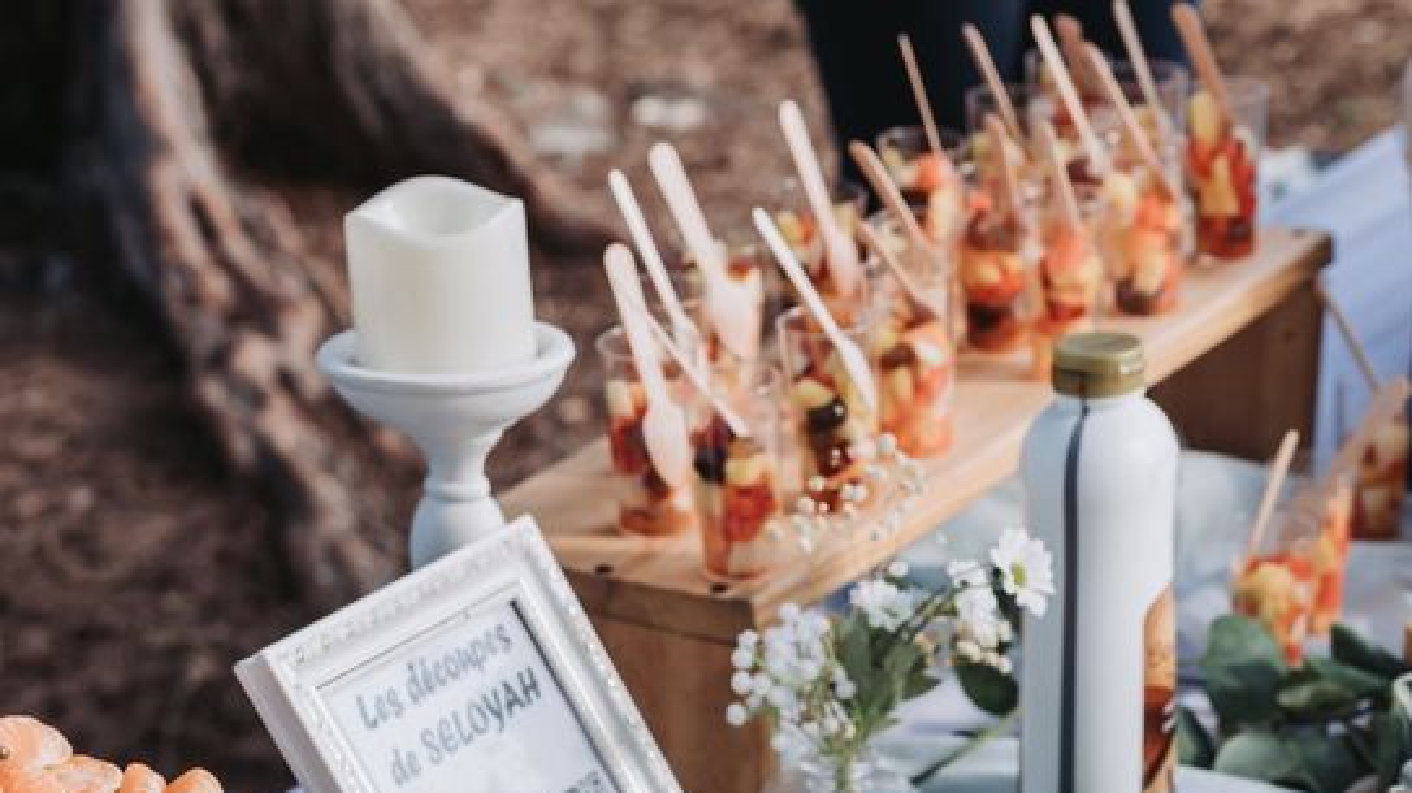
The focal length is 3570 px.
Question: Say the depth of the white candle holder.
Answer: 1.52 metres.

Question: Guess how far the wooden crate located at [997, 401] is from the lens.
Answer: 1.93 metres.

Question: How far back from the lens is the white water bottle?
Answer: 1.58 metres.

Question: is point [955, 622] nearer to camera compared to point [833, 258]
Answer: Yes.

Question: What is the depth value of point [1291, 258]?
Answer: 2.12 metres.

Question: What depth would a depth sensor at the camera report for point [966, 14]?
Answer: 2.32 metres.

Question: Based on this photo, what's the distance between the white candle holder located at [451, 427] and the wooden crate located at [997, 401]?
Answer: 0.48 metres.

